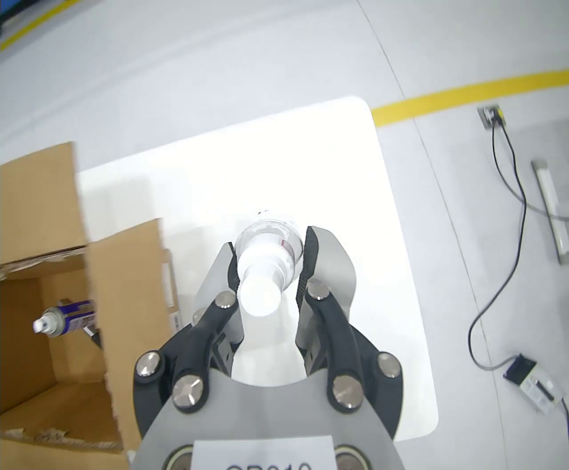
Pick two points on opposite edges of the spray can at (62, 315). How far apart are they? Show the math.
Real span ≈ 4.2 cm
Opposite edges: (60, 305), (67, 333)
Apparent span = √((67 − 60)² + (333 − 305)²) = 29 px
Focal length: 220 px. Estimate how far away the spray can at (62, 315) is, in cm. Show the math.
Distance from the camera = focal length × real span ÷ apparent span = 220 × 4.2 ÷ 29 = 31.9 cm
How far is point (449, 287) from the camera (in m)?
0.867
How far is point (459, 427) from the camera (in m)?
0.806
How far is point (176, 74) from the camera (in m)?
1.080
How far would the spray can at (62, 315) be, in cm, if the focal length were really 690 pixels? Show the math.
Distance from the camera = focal length × real span ÷ apparent span = 690 × 4.2 ÷ 29 = 99.9 cm
